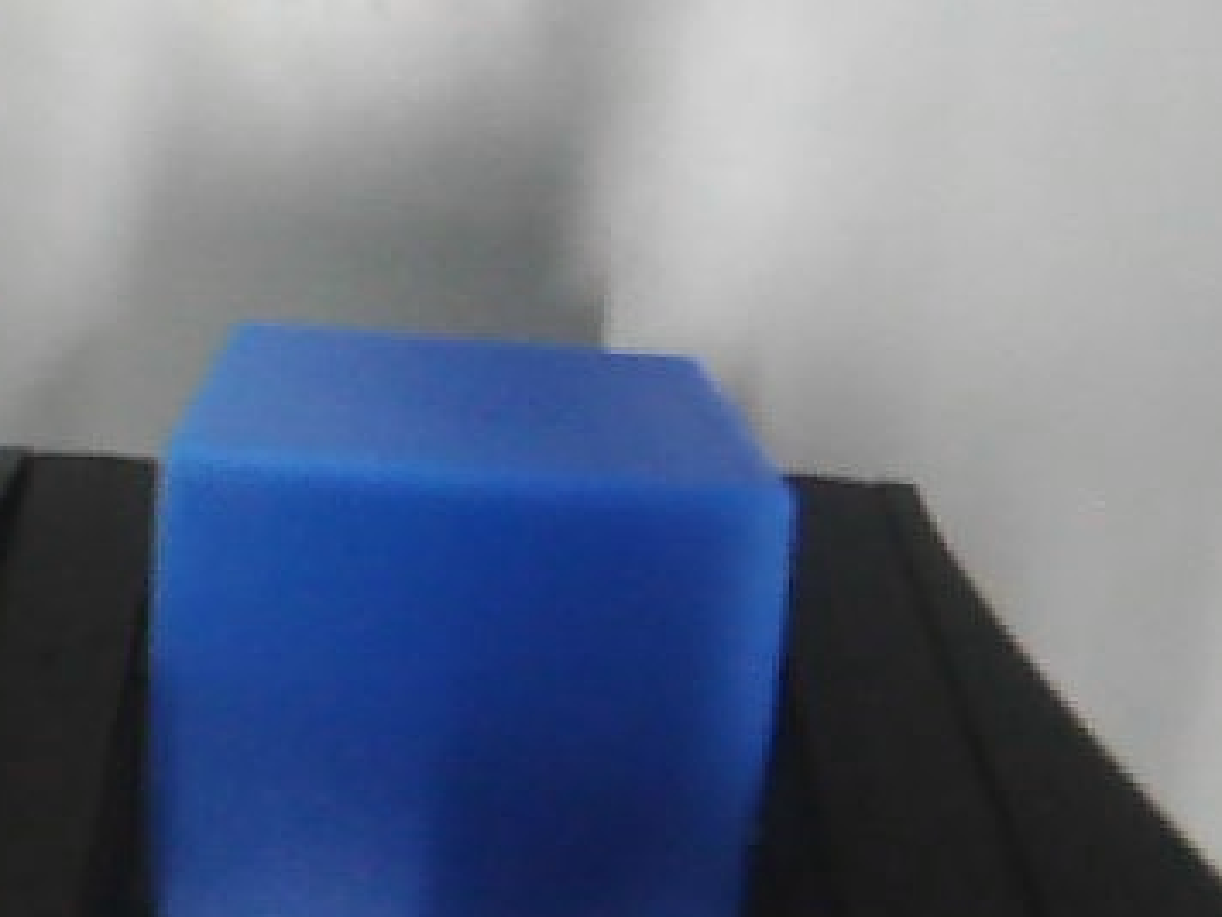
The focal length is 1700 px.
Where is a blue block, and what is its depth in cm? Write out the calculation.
Pixel: (471, 578)
Edges: (151, 680), (767, 724)
Apparent size = √((767 - 151)² + (724 - 680)²) = 618 px
Physical size ≈ 3.5 cm
Distance from the camera = focal length · physical size / apparent size = 1700 · 3.5 / 618 = 9.6 cm
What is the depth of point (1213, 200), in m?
0.162
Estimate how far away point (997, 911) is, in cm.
7.7
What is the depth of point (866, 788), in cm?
8.7
